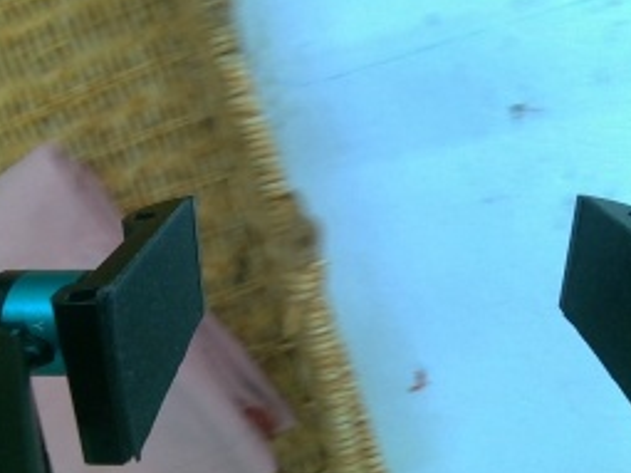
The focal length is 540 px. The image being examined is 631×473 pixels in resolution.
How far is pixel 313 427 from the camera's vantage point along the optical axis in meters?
0.260

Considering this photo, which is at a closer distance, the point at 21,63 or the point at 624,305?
the point at 624,305

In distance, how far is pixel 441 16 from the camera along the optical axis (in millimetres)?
245

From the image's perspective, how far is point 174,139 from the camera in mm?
251

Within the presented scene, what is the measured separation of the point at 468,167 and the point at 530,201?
3.3cm

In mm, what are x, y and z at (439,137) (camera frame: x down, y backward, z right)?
(-47, -250, 59)

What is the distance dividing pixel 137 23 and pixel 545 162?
0.199m

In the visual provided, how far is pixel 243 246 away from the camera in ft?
0.835

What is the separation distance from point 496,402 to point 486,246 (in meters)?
0.077

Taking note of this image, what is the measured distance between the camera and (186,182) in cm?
25.3

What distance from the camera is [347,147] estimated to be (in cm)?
25.6

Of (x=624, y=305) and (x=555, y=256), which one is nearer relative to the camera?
(x=624, y=305)

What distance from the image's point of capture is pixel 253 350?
261 millimetres

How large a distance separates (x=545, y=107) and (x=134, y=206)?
0.197 meters

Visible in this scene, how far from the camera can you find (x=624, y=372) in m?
0.090

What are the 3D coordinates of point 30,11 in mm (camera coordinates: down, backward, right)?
(-104, -250, -131)

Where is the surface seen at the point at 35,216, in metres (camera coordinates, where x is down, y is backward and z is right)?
(-0.009, -0.252, -0.129)

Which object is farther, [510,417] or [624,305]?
[510,417]

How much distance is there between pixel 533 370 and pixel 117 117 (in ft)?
0.756

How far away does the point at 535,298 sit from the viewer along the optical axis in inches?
9.92

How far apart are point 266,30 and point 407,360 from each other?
0.173 meters
